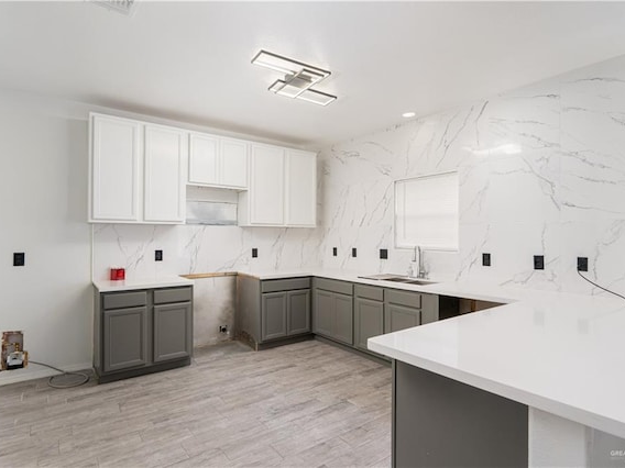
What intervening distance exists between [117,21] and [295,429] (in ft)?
9.19

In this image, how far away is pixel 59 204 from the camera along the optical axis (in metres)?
3.50

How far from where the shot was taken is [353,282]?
3.89m

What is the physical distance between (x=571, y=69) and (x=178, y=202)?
368cm

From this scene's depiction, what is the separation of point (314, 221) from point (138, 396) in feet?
9.26

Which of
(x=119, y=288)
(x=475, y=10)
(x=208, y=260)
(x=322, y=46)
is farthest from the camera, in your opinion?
(x=208, y=260)

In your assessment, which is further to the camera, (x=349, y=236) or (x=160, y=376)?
(x=349, y=236)

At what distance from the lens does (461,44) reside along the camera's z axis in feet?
7.89

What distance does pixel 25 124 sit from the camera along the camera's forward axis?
3365mm

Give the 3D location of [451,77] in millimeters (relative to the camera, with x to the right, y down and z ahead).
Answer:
(1129, -1269, 2916)

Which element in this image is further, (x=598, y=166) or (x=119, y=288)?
(x=119, y=288)

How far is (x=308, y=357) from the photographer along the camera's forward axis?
3.84 meters

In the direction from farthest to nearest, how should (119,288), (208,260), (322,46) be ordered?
(208,260), (119,288), (322,46)

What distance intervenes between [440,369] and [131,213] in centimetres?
327

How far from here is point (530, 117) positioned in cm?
300

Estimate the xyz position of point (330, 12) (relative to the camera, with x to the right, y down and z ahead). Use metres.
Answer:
(0.11, -1.27, 2.09)

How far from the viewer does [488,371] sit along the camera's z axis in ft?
3.67

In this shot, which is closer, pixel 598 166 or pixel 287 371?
pixel 598 166

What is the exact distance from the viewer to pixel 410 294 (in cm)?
328

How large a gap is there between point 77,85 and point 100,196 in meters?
0.96

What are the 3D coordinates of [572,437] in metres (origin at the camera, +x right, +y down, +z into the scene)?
(0.70, 0.55, 0.95)

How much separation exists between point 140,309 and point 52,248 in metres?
1.04

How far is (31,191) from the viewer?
3.38 metres
